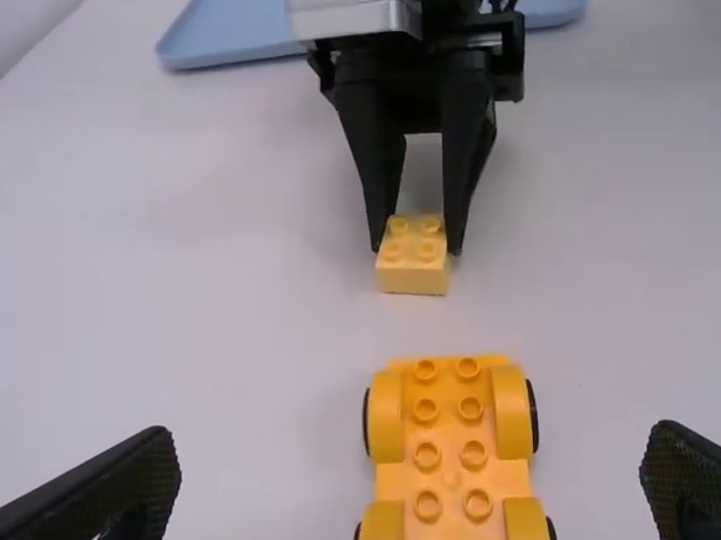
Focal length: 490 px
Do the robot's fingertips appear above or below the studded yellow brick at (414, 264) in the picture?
below

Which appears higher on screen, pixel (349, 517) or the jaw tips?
the jaw tips

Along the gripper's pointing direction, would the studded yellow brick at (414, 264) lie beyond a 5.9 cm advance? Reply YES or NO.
YES

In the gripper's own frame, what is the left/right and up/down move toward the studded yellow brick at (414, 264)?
right 0.2 cm, down 2.2 cm

